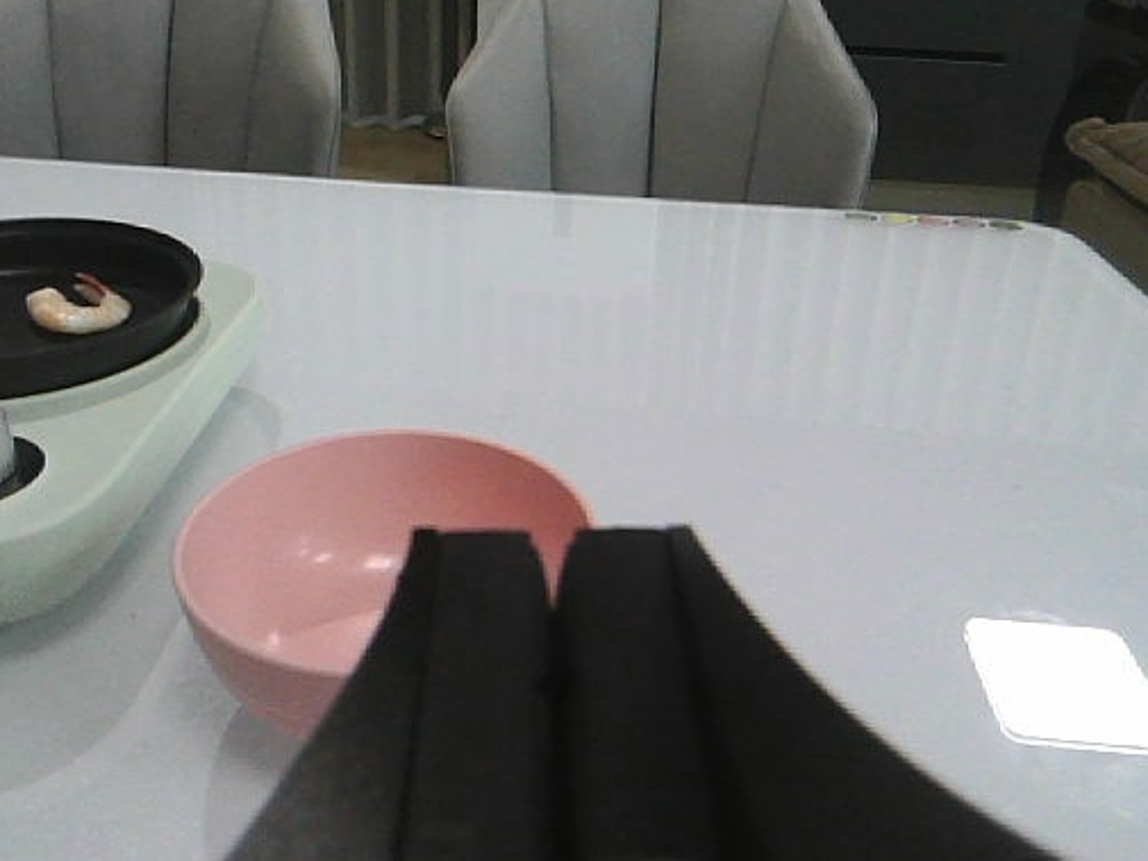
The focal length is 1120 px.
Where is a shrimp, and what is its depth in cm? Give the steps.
Location: (51, 312)
Endpoints: (34, 320), (116, 293)
Size in pixels = √((116 − 34)² + (320 − 293)²) = 86 px
Physical size ≈ 3.8 cm
Depth = focal length × physical size ÷ size in pixels = 1120 × 3.8 ÷ 86 = 49.5 cm
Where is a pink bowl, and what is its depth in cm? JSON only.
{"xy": [289, 557], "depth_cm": 41.2}
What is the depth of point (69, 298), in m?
0.53
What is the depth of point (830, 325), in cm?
68.2
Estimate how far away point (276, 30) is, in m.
1.31
